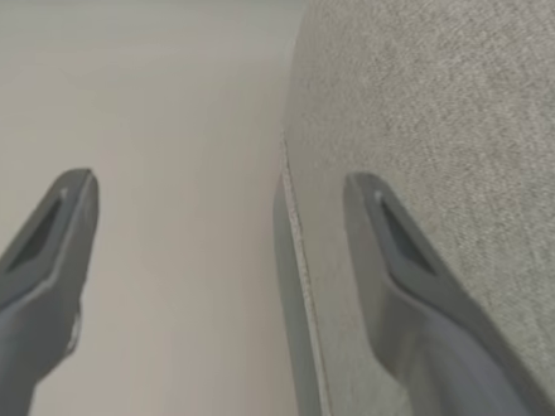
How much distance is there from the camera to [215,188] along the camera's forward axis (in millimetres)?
478

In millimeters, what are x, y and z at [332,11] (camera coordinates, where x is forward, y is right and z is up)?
(258, 23, 82)

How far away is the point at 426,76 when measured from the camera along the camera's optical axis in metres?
0.189

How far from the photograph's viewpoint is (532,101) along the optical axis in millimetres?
157

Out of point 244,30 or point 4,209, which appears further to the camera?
point 244,30

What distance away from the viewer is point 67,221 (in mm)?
92

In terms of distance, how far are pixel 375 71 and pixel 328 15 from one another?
60 millimetres

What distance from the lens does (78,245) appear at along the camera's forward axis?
0.302 feet

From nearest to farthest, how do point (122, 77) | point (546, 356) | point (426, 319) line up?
point (426, 319) < point (546, 356) < point (122, 77)

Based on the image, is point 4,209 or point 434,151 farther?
point 4,209

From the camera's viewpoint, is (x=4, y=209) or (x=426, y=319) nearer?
(x=426, y=319)

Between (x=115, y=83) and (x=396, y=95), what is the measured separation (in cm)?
37.2

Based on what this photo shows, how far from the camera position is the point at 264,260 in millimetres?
453

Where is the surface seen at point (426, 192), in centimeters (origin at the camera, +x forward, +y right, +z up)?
(18.3, 4.2, 0.5)

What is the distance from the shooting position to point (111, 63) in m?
0.532

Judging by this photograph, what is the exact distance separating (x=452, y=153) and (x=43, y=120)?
40.2cm

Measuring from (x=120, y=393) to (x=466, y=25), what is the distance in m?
0.313

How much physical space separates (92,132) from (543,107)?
400 mm

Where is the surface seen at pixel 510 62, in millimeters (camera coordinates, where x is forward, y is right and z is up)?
(164, 60, 38)

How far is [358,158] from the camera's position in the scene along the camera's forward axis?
0.746ft

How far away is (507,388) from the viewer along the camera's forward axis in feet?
0.240

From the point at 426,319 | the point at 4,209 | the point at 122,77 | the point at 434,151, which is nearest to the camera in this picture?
the point at 426,319

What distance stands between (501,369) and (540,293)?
0.078m
